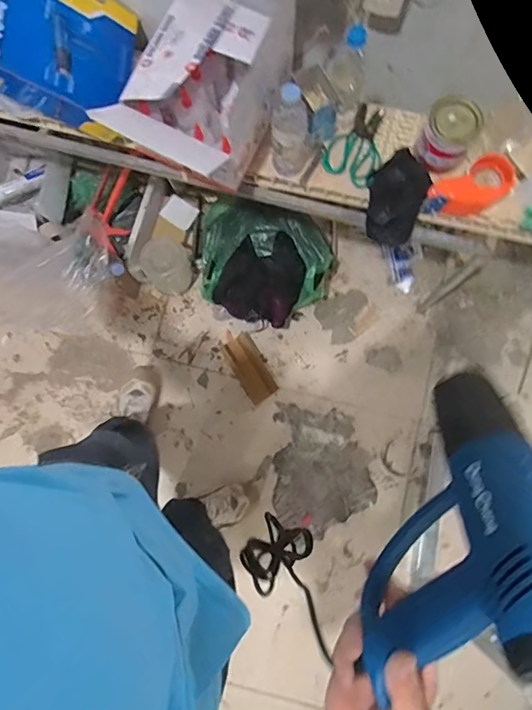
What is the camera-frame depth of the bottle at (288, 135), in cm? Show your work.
Opposite edges: (288, 81), (292, 177)
Real size parallel to the image plane ≈ 17.6 cm
Apparent size = √((292 − 288)² + (177 − 81)²) = 96 px
Focal length ≈ 490 px
Distance from the camera = focal length × real size / apparent size = 490 × 17.6 / 96 = 89.8 cm
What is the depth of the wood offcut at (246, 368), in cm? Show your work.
Opposite edges: (227, 331), (267, 398)
Real size parallel to the image plane ≈ 23.1 cm
Apparent size = √((267 − 227)² + (398 − 331)²) = 78 px
Distance from the camera = focal length × real size / apparent size = 490 × 23.1 / 78 = 145.1 cm
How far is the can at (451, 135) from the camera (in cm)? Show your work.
Opposite edges: (467, 99), (430, 173)
Real size parallel to the image plane ≈ 15.6 cm
Apparent size = √((467 − 430)² + (173 − 99)²) = 83 px
Distance from the camera = focal length × real size / apparent size = 490 × 15.6 / 83 = 92.1 cm
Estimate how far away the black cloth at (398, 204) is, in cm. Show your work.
Opposite edges: (410, 150), (373, 241)
Real size parallel to the image plane ≈ 19.2 cm
Apparent size = √((410 − 373)² + (241 − 150)²) = 98 px
Distance from the camera = focal length × real size / apparent size = 490 × 19.2 / 98 = 96.0 cm
